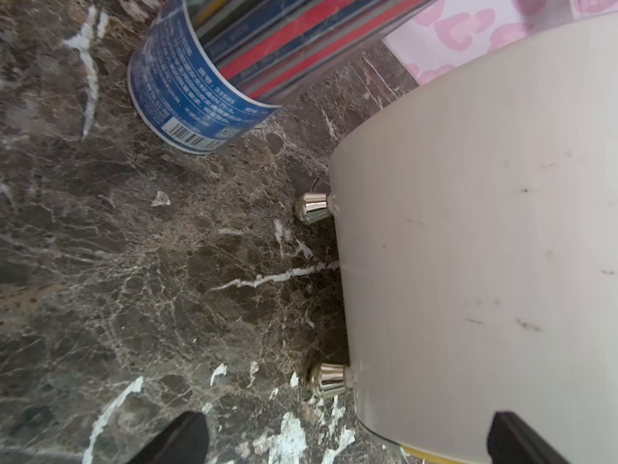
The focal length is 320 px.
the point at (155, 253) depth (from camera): 19.3 cm
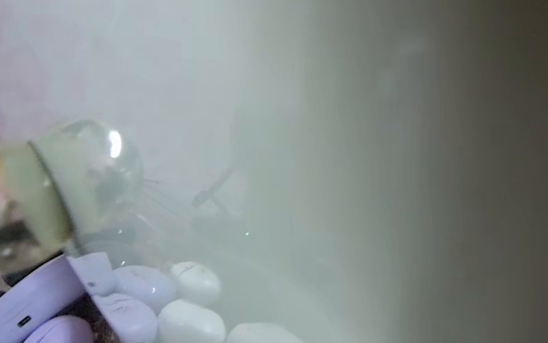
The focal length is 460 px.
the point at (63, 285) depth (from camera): 32.6 cm
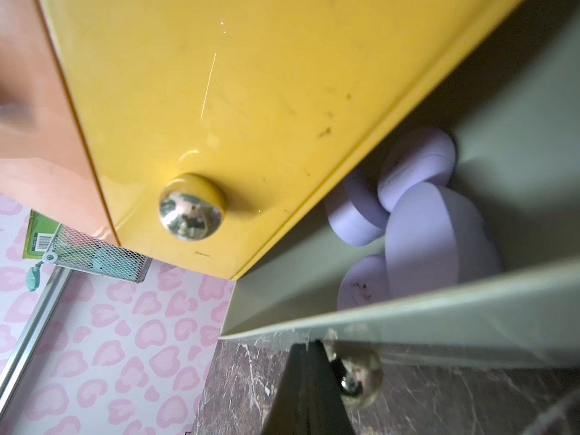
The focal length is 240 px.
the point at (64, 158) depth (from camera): 9.5 cm
